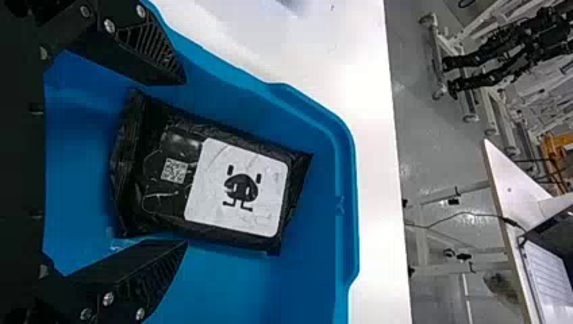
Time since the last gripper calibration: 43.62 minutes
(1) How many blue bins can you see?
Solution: one
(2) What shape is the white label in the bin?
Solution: roughly square with rounded corners
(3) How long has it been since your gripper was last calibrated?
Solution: 43.62 minutes
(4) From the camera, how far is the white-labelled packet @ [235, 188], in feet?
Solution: 0.7
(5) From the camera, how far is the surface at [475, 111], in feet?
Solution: 10.1
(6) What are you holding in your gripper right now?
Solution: nothing, the jaws are open
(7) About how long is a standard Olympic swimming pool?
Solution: An Olympic swimming pool is 50 metres long.
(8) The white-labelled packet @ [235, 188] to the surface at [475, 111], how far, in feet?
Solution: 11.6
